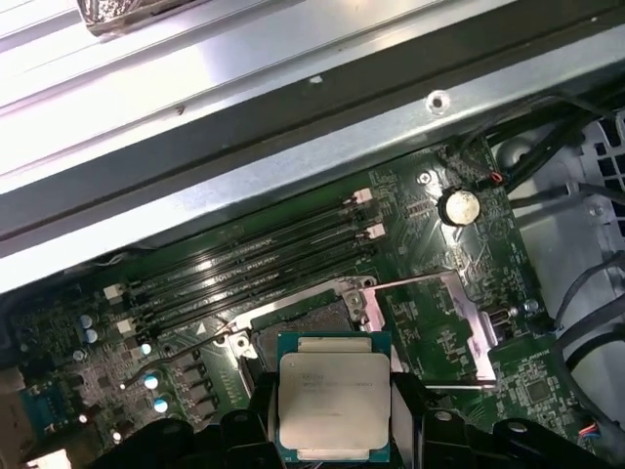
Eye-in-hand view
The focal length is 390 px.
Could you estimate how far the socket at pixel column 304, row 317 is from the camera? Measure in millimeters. I'd estimate 229 millimeters.
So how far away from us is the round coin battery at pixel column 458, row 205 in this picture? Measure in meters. 0.225 meters, roughly.
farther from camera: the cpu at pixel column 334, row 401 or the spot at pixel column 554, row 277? Farther: the spot at pixel column 554, row 277
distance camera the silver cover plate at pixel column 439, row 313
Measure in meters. Roughly 0.233 meters from the viewpoint.
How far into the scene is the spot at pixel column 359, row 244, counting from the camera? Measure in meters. It's about 0.227 meters away.
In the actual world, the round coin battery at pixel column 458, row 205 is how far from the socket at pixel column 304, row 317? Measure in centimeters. I get 11.1 centimeters.
